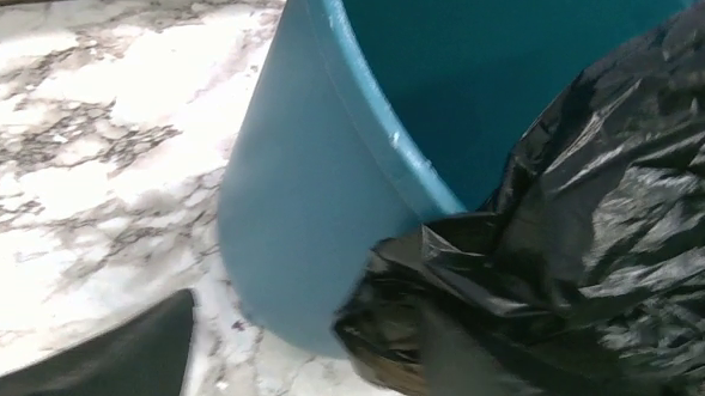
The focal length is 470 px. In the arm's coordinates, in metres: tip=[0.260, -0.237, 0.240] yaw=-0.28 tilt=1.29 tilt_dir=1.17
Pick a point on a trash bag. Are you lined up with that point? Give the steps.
Trash bag: pixel (576, 269)
Going straight down, the gripper lands at: (192, 376)
Gap right in the picture ≈ 0.037 m
Gap up in the picture ≈ -0.006 m, after correcting for the viewing angle (in raw pixels, the point is above the landing spot)
Picture right, in the arm's axes = (cos(yaw), sin(yaw)) = (cos(-0.28), sin(-0.28)) = (0.961, -0.276)
Picture up, in the arm's axes = (-sin(yaw), cos(yaw)) = (0.276, 0.961)
Move = gap right × picture right + gap up × picture up = 0.037 × (0.961, -0.276) + (-0.006) × (0.276, 0.961) = (0.034, -0.016) m
Goal = tip + move = (0.260, -0.237) + (0.034, -0.016) = (0.294, -0.253) m
Length of the move = √(0.034² + (-0.016)²) = 0.038 m
Lined up (within 0.02 m)? 0.038 ≥ 0.02, so no
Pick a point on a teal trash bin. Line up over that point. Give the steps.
Teal trash bin: pixel (413, 62)
Going straight down, the gripper lands at: (192, 376)
Gap right in the picture ≈ 0.116 m
Gap up in the picture ≈ 0.216 m
Picture right, in the arm's axes = (cos(yaw), sin(yaw)) = (cos(-0.28), sin(-0.28)) = (0.961, -0.276)
Picture up, in the arm's axes = (-sin(yaw), cos(yaw)) = (0.276, 0.961)
Move = gap right × picture right + gap up × picture up = 0.116 × (0.961, -0.276) + 0.216 × (0.276, 0.961) = (0.171, 0.176) m
Goal = tip + move = (0.260, -0.237) + (0.171, 0.176) = (0.431, -0.061) m
Length of the move = √(0.171² + 0.176²) = 0.245 m
Already lined up (within 0.02 m)? 0.245 ≥ 0.02, so no
